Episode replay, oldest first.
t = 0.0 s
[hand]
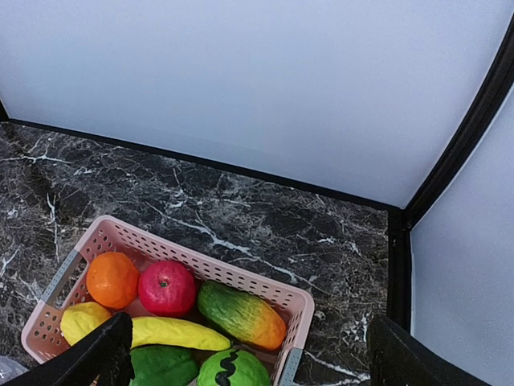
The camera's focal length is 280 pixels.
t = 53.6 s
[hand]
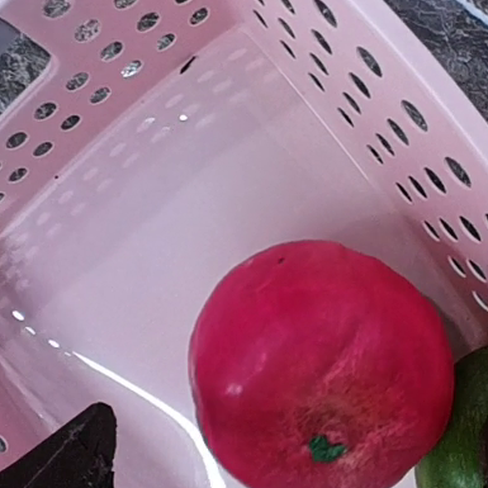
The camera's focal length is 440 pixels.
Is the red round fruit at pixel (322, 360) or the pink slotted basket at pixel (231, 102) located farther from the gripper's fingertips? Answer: The pink slotted basket
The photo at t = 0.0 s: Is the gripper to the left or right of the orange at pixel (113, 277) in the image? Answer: Right
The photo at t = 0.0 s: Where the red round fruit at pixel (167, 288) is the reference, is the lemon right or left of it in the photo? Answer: Left
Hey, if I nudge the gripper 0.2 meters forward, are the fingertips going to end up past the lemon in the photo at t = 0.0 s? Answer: Yes
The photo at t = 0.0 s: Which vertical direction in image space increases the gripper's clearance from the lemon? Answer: Up
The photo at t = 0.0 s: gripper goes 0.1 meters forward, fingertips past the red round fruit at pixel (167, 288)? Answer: No
